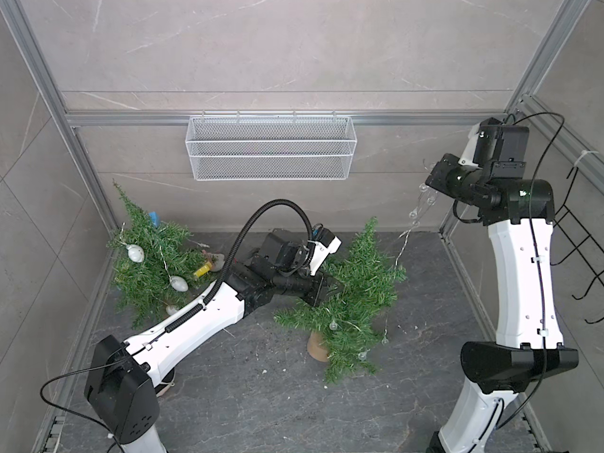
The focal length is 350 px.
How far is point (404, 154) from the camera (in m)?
1.04
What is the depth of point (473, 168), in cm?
60.2
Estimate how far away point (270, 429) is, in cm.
81.9
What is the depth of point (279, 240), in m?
0.58
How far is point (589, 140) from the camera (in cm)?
73.9
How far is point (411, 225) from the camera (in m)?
0.83
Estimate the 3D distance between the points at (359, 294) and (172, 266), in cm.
42.4
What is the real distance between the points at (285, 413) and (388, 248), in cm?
65.5
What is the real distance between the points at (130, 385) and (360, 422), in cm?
61.1
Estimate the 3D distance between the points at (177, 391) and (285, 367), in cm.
28.4
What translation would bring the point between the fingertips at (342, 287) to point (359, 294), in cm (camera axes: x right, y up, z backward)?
3.8, -1.4, -0.9
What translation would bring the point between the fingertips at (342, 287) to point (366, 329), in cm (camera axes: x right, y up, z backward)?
3.8, -8.1, 4.1
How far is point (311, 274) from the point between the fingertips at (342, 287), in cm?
10.4
